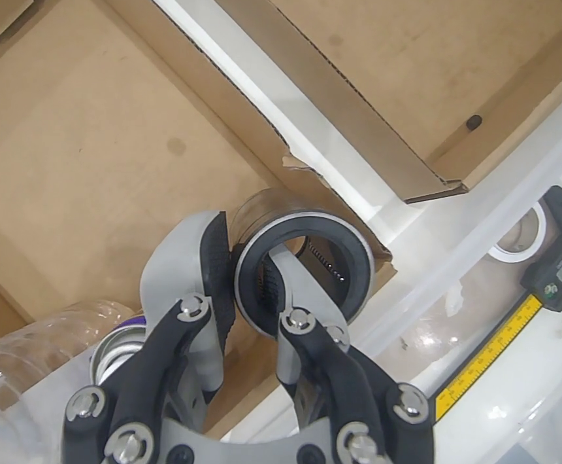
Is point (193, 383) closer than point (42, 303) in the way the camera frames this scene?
Yes

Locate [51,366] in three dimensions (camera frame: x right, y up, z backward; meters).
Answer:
(-0.095, -0.055, -0.116)

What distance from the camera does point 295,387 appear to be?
0.305ft

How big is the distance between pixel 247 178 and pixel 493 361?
21.1 cm

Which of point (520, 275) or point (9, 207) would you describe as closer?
point (9, 207)

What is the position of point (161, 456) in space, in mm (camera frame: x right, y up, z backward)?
(-23, -44, -57)

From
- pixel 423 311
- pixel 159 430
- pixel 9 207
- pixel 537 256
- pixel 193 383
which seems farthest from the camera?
pixel 537 256

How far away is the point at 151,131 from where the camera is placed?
209mm

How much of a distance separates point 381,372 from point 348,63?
0.208 m

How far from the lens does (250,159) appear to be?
8.45 inches

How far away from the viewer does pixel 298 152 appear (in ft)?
0.731

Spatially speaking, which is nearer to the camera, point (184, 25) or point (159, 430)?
point (159, 430)

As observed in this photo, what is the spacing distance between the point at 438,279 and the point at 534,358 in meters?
0.179

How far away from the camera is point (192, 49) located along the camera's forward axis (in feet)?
0.504

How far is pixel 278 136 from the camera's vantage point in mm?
155

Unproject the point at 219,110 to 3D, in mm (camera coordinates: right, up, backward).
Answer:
(-39, 78, -198)

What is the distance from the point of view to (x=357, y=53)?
0.223 metres

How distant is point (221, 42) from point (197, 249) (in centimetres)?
17.5

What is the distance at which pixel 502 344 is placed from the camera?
8.84 inches

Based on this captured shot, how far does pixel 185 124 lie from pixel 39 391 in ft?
0.570

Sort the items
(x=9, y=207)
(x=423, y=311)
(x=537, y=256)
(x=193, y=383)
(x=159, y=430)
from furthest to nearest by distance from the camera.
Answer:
(x=537, y=256) → (x=9, y=207) → (x=423, y=311) → (x=193, y=383) → (x=159, y=430)

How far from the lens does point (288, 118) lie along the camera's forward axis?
22.1cm
